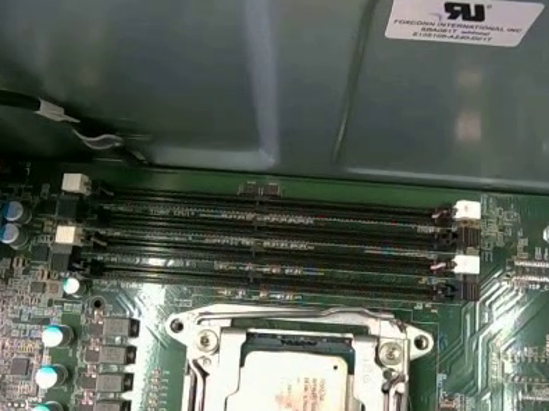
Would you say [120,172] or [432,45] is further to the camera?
[120,172]

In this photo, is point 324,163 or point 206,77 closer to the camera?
point 206,77

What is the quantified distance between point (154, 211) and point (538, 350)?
0.160 meters

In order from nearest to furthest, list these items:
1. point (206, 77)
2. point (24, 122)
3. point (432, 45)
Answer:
1. point (432, 45)
2. point (206, 77)
3. point (24, 122)

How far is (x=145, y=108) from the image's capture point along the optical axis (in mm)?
187

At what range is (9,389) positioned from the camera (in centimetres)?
20.8

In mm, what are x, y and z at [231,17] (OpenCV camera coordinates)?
(-10, -43, 129)

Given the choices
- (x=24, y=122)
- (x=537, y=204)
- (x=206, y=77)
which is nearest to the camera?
(x=206, y=77)

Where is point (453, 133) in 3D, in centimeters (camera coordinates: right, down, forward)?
(5.8, -2.3, 17.6)

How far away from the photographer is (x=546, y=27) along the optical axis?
0.116 meters

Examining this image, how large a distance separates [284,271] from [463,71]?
0.107 meters

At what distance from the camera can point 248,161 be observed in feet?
0.727

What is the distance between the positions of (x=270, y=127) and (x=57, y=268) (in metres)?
0.092

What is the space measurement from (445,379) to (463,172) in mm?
80

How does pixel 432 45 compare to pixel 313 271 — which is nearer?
pixel 432 45

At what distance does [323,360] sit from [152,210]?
0.089 m

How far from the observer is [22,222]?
0.222 metres

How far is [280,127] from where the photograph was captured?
18.4 cm

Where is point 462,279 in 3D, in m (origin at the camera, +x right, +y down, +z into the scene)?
(0.069, 0.027, 0.198)

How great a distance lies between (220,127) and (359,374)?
0.102 m

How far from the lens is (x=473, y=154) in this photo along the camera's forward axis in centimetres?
19.1

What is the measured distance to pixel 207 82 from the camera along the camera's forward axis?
6.41 inches

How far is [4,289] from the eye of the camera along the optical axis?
217 mm
